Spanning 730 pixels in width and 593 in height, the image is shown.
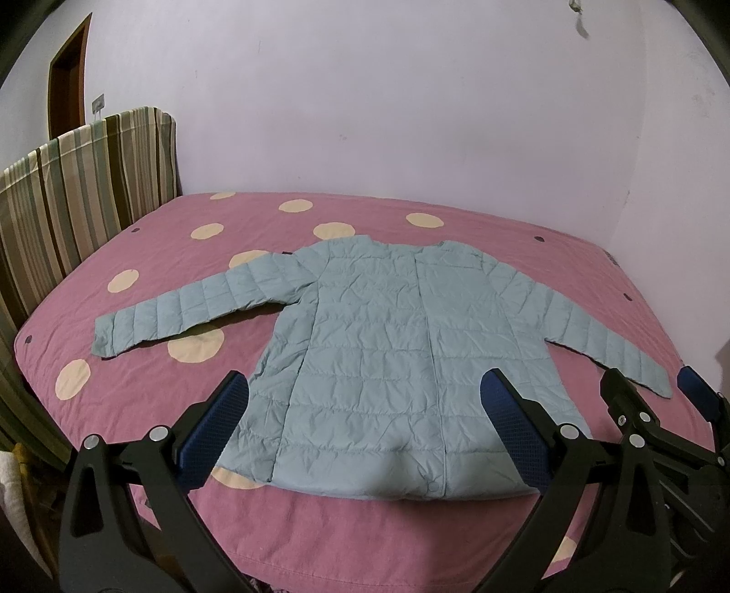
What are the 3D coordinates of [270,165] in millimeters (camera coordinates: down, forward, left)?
(-514, 981, 387)

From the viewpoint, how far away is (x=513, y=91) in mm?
681

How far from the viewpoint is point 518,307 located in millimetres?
523

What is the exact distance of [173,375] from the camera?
33.9 centimetres

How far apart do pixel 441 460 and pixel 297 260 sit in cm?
47.6

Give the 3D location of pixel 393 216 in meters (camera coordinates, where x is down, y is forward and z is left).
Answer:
(-0.236, 0.823, -0.074)

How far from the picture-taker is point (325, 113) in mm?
849

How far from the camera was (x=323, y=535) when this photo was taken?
0.205m

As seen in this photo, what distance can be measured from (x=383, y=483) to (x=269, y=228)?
0.694 metres

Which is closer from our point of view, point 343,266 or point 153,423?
point 153,423

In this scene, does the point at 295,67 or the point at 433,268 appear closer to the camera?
the point at 433,268

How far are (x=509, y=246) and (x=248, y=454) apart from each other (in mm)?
786

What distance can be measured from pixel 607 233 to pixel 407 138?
2.981ft

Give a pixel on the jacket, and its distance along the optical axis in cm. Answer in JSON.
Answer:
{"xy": [392, 365], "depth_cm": 38.0}

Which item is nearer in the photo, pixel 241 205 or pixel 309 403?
pixel 309 403

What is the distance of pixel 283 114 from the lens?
866 mm

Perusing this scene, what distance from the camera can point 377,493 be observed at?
0.774 feet

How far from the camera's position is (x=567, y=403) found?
0.332 metres
